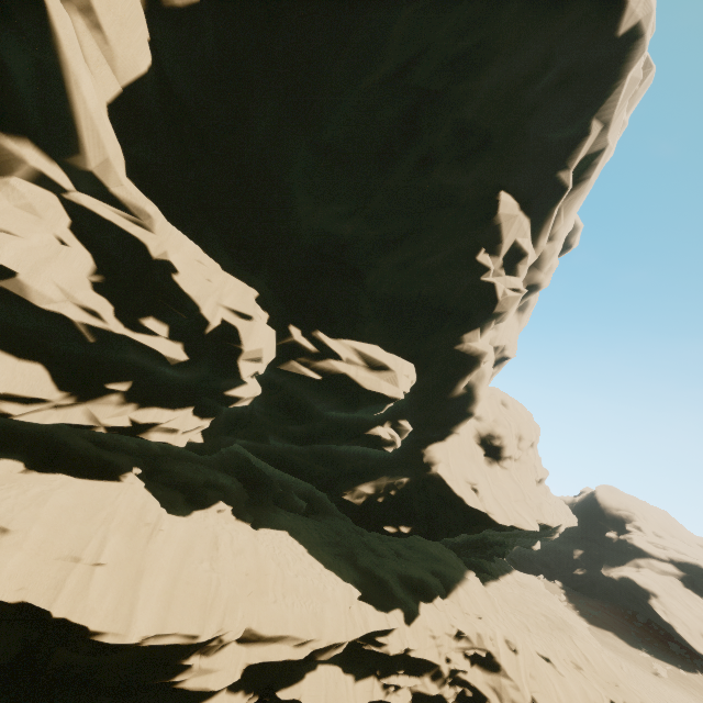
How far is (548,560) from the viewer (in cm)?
6725

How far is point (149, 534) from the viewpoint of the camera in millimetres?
11430

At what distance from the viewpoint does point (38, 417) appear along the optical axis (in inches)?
368

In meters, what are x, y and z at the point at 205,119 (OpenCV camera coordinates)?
(-5.21, -8.32, 12.59)

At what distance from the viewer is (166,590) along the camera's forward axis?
1026cm

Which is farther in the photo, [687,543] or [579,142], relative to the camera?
[687,543]

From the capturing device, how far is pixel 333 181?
16.2 m

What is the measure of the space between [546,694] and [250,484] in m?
18.9

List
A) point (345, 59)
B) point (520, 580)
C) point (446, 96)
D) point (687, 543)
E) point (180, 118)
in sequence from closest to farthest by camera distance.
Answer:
point (180, 118)
point (345, 59)
point (446, 96)
point (520, 580)
point (687, 543)

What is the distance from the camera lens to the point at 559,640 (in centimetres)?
2197

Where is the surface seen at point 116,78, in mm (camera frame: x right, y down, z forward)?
(-5953, -6928, 8922)

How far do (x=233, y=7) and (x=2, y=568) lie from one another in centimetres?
1677

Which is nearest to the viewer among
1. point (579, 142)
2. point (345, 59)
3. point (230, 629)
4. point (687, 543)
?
point (230, 629)

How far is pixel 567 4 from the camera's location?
553 inches

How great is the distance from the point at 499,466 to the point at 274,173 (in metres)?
23.2

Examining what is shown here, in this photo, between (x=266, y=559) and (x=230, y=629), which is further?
(x=266, y=559)

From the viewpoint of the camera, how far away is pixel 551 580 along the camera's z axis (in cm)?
6494

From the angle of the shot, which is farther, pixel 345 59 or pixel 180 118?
pixel 345 59

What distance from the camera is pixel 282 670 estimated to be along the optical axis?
13.1 m

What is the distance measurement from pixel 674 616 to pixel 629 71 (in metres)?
64.2

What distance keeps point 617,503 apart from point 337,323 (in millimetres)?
81952

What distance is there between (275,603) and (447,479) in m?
11.0

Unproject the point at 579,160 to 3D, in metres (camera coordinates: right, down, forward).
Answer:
(12.47, -10.43, 19.23)
